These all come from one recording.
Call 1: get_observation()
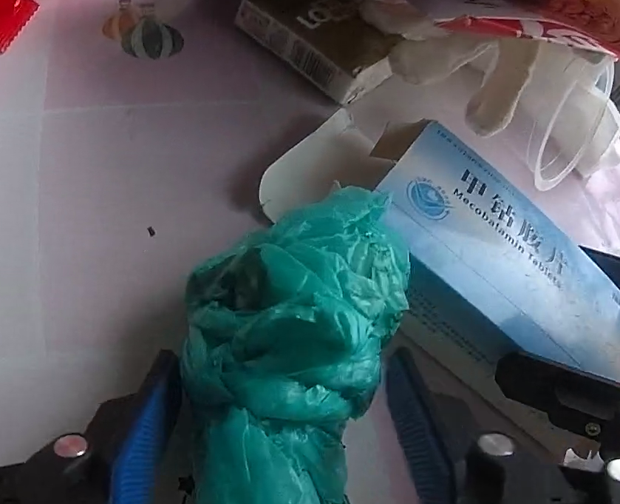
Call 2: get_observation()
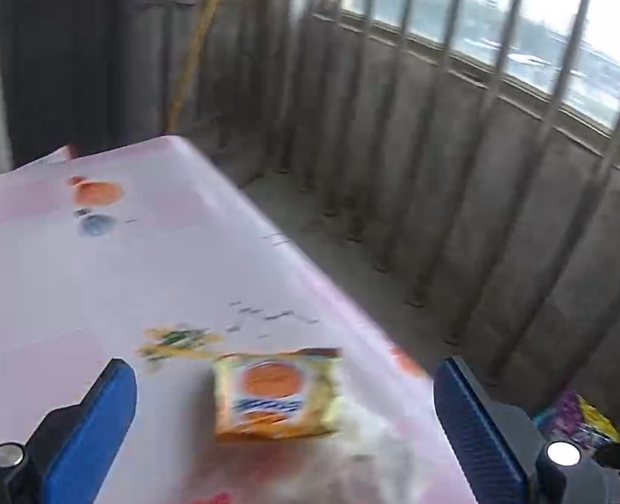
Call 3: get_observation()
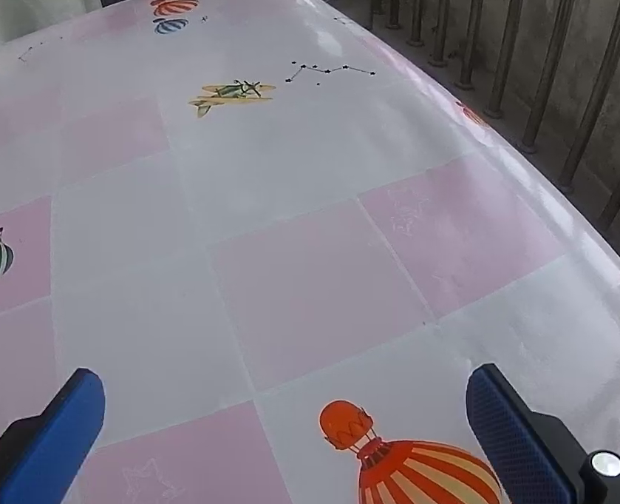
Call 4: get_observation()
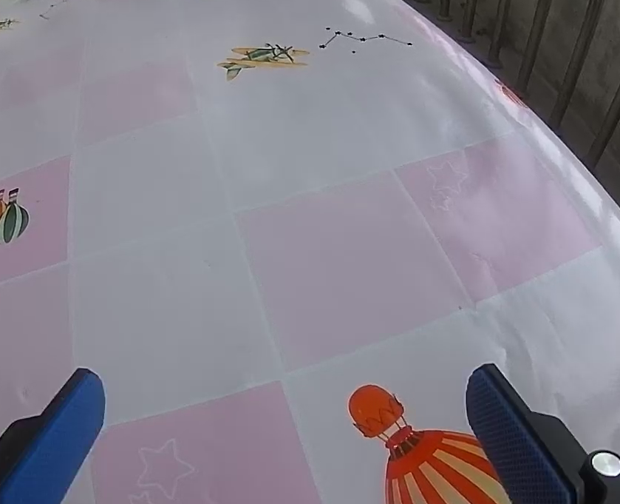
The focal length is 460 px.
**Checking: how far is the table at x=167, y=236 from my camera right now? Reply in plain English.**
It's roughly 241 mm from the lens.

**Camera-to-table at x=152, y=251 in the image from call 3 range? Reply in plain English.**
That's 259 mm.

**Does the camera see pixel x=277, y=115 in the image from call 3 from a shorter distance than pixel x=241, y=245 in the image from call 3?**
No.

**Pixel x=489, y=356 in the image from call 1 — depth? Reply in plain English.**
Around 144 mm.

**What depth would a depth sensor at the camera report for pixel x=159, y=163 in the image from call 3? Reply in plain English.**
309 mm.

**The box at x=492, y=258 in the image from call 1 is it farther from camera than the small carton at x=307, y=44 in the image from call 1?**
No.

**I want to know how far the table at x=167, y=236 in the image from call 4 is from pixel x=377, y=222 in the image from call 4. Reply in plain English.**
About 115 mm apart.

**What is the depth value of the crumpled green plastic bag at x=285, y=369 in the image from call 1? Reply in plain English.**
That's 94 mm.

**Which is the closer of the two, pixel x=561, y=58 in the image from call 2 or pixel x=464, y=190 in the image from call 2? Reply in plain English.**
Pixel x=561, y=58 in the image from call 2 is nearer.

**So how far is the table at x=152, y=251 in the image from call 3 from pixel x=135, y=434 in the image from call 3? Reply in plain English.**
Looks like 111 mm.

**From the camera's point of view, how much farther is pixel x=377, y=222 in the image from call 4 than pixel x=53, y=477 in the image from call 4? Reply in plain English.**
Close to 171 mm.

